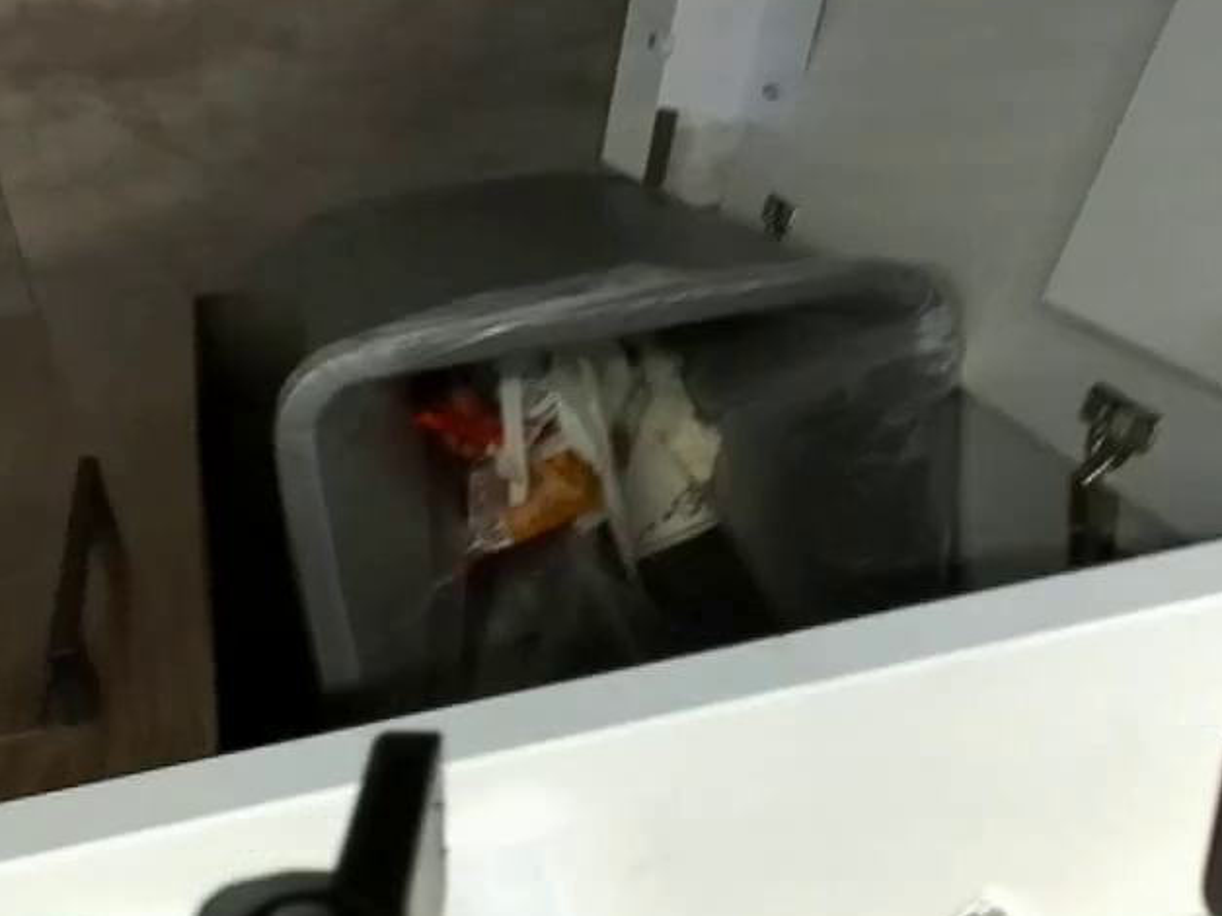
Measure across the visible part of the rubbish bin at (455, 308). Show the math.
Actual size ≈ 39.5 cm
Opposite edges: (275, 480), (956, 338)
Apparent size = sqrt((956 - 275)^2 + (480 - 338)^2) = 696 px
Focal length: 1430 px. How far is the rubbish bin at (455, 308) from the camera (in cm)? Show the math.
Distance = focal length * actual size / apparent size = 1430 * 39.5 / 696 = 81.2 cm
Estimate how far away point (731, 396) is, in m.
0.988
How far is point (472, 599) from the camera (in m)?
1.055
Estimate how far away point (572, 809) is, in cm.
52.8
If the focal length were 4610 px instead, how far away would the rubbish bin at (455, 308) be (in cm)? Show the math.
Distance = focal length * actual size / apparent size = 4610 * 39.5 / 696 = 261.6 cm
